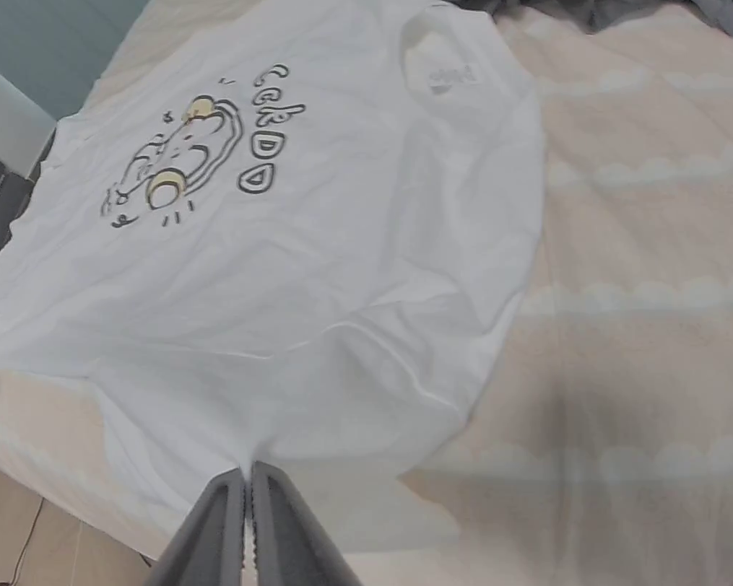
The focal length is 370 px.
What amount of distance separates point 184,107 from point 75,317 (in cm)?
27.5

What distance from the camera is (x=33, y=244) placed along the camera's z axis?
371 mm

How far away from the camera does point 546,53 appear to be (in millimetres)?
255

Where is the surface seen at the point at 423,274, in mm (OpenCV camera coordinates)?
(30, -9, 200)

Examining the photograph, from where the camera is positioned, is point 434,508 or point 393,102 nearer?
point 434,508

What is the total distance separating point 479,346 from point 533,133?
0.137 metres

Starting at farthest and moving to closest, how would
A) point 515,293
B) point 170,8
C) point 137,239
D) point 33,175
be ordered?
point 33,175 → point 170,8 → point 137,239 → point 515,293

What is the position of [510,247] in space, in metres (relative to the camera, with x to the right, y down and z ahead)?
(0.076, -0.022, 0.199)

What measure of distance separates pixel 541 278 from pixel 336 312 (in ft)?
0.359

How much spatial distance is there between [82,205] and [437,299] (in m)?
0.431

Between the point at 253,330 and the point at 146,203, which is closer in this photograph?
the point at 253,330

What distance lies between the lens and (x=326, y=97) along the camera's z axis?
0.297 m

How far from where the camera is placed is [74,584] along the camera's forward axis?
557mm

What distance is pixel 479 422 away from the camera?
0.177m

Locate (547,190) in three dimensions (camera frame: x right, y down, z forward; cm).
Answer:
(10.7, -5.7, 21.5)

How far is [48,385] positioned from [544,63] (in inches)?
19.38

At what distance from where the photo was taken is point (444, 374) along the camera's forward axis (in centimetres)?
17.8

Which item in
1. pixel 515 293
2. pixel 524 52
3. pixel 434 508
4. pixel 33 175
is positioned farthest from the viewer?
pixel 33 175

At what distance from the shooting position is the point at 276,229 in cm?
25.3

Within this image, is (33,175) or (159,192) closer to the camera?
(159,192)

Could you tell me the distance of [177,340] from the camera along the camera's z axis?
0.724 ft

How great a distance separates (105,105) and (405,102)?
1.884 feet

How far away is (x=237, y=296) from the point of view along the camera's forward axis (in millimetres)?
235
